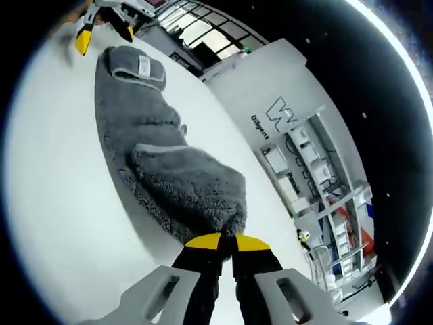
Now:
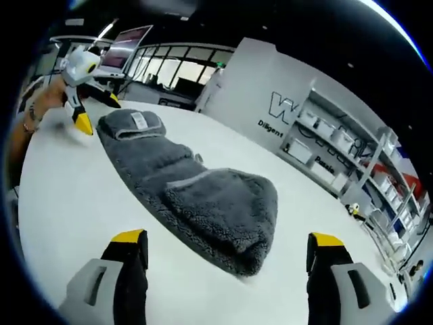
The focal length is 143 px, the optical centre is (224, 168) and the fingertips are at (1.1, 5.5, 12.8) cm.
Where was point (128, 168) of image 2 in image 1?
[107, 112]
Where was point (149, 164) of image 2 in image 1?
[130, 117]
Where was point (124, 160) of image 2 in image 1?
[107, 102]
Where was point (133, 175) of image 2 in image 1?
[109, 122]
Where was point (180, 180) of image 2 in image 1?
[154, 145]
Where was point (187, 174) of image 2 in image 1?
[164, 141]
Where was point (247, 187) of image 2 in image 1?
[219, 175]
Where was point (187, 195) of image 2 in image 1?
[154, 162]
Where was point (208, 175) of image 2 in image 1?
[184, 150]
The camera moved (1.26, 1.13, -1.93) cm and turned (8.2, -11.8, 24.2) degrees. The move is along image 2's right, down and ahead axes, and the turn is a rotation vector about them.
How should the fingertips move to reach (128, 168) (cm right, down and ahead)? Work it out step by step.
Same point in image 1: (107, 112)
Lens distortion: too large to triangulate
Estimated depth: about 18.5 cm
Right of the camera: about -14.9 cm
Down from the camera: about -0.1 cm
From the fingertips = (right, down, depth) - fingertips = (-14.9, -0.1, 18.5) - (1.1, 5.5, 12.8) = (-16.0, -5.6, 5.7) cm
Between the fingers? no
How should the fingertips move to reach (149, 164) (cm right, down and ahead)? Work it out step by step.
Same point in image 1: (130, 117)
Lens distortion: too large to triangulate
Estimated depth: about 22.0 cm
Right of the camera: about -12.7 cm
Down from the camera: about -0.6 cm
From the fingertips = (right, down, depth) - fingertips = (-12.7, -0.6, 22.0) - (1.1, 5.5, 12.8) = (-13.8, -6.1, 9.2) cm
Between the fingers? no
